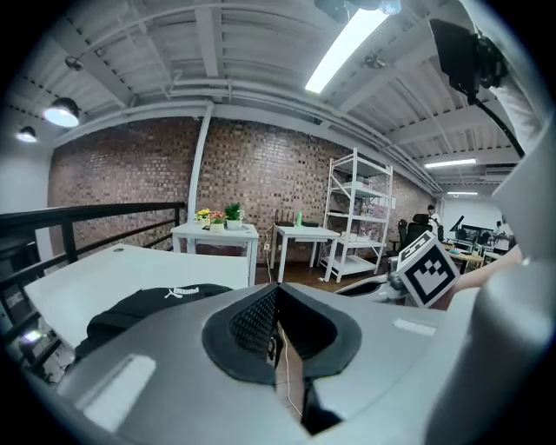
Input: Can you estimate how far the spot at pixel x=232, y=103 is from the spot at pixel x=369, y=116 in m? Leave out the unit.
Output: 2.52
Input: Find the depth of the spot at pixel x=232, y=103. (Unit: m) Leave out the unit.
Output: 1.67
Input: Distance from the spot at pixel x=265, y=140 to the spot at pixel x=313, y=195 in m? Leave out the unit.
Output: 1.20
Input: How far is the spot at pixel x=311, y=142 from the spot at pixel x=282, y=202 in m? Leave out the unit.
Output: 1.21
Input: Distance of the spot at pixel x=313, y=195 from the lens in m? Leave out the unit.
Output: 2.19
Input: What distance separates the spot at pixel x=282, y=202 from the camera in m? Leave out the unit.
Output: 2.08
Input: What's the range from the camera to the spot at pixel x=369, y=116 in m? Leave out the unit.
Output: 1.83
